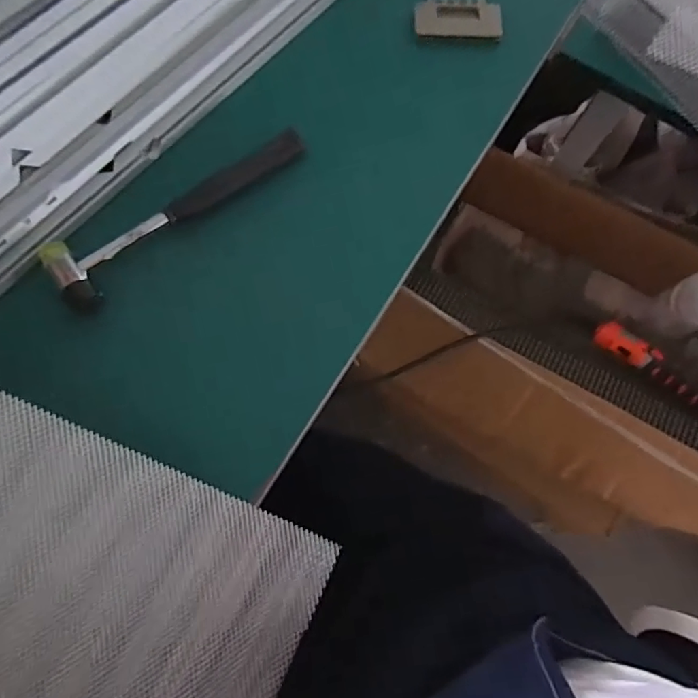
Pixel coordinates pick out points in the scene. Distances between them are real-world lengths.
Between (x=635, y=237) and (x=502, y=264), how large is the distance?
0.206 metres

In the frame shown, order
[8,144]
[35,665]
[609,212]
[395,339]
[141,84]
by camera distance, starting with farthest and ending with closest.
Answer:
[609,212]
[395,339]
[141,84]
[8,144]
[35,665]

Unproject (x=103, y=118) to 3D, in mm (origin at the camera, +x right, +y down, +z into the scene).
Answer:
(-212, -200, 438)

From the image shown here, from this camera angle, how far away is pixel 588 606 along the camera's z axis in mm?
455

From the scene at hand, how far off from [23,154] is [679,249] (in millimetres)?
817

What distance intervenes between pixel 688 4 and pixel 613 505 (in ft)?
1.900

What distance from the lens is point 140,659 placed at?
13.66 inches

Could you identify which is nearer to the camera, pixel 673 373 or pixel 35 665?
pixel 35 665

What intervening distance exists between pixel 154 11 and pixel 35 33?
10.3 cm

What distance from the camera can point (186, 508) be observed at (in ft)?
1.221

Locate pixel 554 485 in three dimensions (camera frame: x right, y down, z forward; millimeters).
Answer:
(284, 188, 722)

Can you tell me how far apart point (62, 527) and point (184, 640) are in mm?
112

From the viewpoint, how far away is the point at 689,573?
1266 mm

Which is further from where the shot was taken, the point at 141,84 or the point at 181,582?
the point at 141,84

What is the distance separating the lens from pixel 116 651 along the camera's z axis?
1.126 ft

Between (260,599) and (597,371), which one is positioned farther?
(597,371)

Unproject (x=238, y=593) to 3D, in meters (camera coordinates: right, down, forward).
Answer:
(-0.078, 0.173, 0.371)

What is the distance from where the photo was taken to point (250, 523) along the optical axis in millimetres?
380

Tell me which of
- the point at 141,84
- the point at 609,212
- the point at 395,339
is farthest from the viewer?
the point at 609,212

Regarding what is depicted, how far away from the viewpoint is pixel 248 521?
380mm

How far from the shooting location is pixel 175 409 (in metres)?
0.539

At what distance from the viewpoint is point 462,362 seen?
0.652 m

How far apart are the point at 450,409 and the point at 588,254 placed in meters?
0.370
